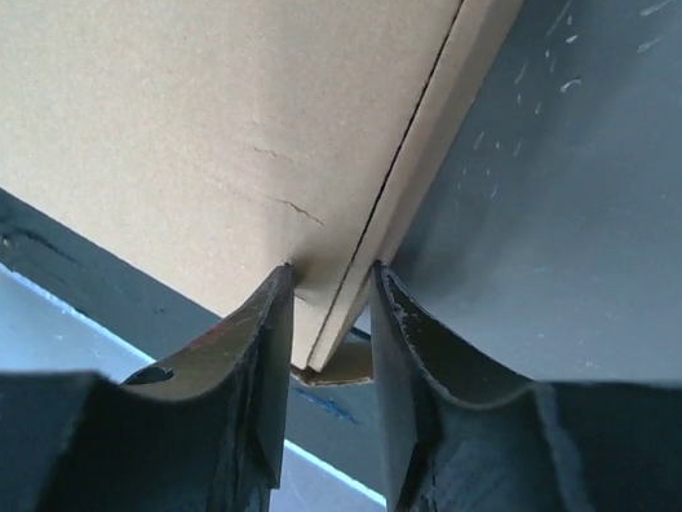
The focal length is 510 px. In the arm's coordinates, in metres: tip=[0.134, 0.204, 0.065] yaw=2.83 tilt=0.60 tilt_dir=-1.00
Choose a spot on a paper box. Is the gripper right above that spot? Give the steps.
Paper box: pixel (194, 60)
Going straight down, the gripper lands at: (343, 265)
Gap right in the picture ~ -0.053 m
Gap up in the picture ~ 0.054 m
Picture right, in the arm's axes = (cos(yaw), sin(yaw)) = (cos(2.83), sin(2.83)) = (-0.952, 0.307)
Picture up, in the arm's axes = (-sin(yaw), cos(yaw)) = (-0.307, -0.952)
Move = gap right * picture right + gap up * picture up = -0.053 * (-0.952, 0.307) + 0.054 * (-0.307, -0.952) = (0.034, -0.068) m
New position = tip + move = (0.134, 0.204) + (0.034, -0.068) = (0.168, 0.136) m
Distance to move = sqrt(0.034**2 + (-0.068)**2) = 0.076 m
Lined up (within 0.02 m)? 0.076 >= 0.02, so no
